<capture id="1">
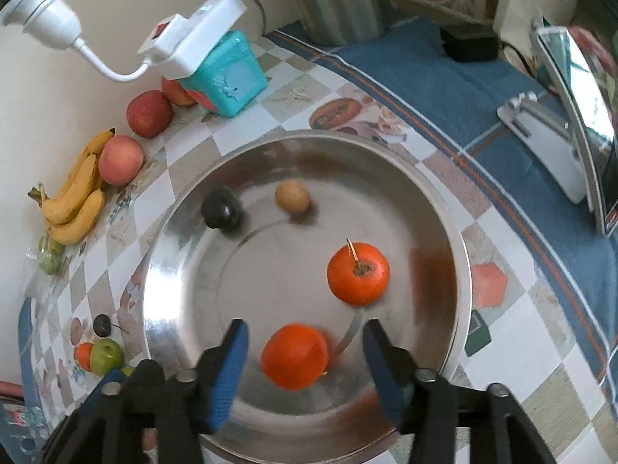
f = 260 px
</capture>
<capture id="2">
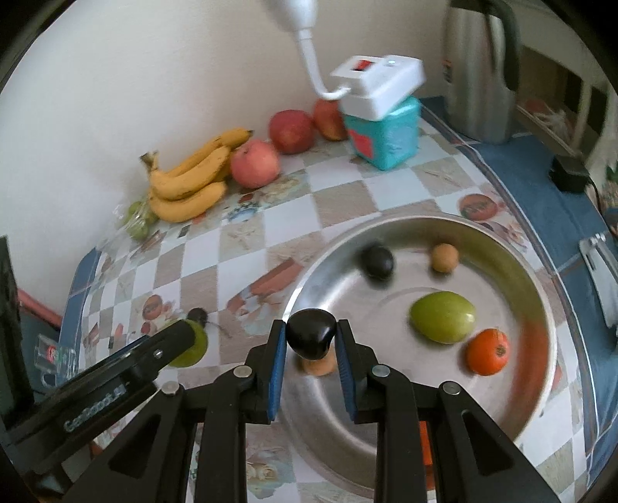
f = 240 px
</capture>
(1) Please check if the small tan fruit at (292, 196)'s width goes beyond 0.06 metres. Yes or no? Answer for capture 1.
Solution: no
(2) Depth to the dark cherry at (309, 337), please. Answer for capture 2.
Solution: 0.11 metres from the camera.
